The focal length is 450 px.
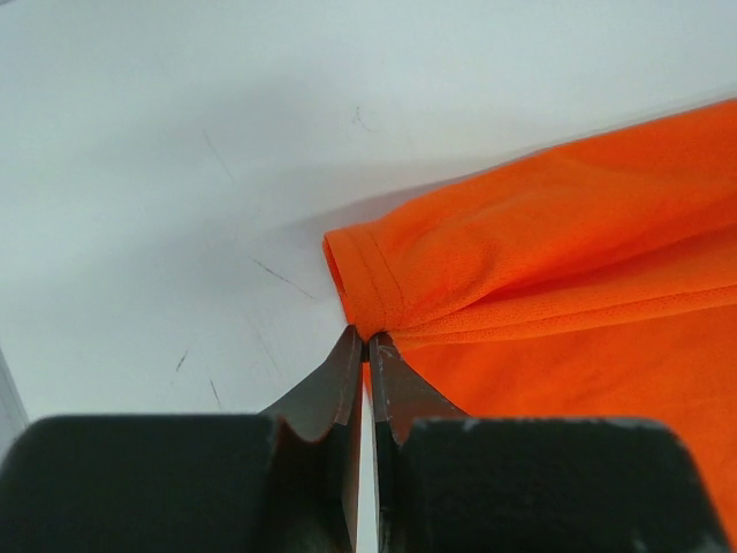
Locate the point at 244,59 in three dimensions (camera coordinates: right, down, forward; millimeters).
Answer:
(-66, -117, 234)

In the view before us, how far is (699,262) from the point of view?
19.8 centimetres

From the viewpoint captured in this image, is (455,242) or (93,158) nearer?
(455,242)

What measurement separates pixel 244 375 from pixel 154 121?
0.15m

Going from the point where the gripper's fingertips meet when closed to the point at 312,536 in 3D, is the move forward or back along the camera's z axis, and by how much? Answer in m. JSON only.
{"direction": "back", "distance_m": 0.091}

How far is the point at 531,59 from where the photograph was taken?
8.67 inches

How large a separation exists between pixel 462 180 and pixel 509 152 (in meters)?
0.03

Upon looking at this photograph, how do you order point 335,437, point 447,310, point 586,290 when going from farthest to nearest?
point 586,290 > point 447,310 > point 335,437

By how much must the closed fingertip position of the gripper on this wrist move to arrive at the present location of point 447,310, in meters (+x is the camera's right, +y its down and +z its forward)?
(0.029, -0.008, 0.012)

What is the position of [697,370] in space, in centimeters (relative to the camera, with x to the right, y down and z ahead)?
(16.4, 4.4, 22.5)

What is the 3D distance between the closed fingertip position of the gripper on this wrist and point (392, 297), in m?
0.01

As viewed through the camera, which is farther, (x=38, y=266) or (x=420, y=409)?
(x=38, y=266)

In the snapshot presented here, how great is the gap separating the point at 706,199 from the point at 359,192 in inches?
6.33

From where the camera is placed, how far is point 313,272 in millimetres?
244

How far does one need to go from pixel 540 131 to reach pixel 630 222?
0.07 m

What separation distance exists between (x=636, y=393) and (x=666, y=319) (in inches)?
1.58

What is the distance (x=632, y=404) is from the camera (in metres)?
0.23

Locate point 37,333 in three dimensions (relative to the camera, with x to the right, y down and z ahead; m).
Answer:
(-0.198, 0.029, 0.265)

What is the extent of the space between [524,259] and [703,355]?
0.13 metres

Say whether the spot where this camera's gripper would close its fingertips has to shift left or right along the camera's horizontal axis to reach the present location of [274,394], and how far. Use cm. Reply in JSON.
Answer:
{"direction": "left", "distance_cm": 5.3}

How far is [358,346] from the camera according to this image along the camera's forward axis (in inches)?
4.93

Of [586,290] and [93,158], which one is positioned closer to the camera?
[586,290]

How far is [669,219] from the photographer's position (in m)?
0.20

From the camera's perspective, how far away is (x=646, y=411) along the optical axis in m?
0.23

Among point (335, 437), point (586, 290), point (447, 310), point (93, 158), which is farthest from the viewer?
point (93, 158)

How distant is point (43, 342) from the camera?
0.870 ft

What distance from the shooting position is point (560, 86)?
0.724 feet
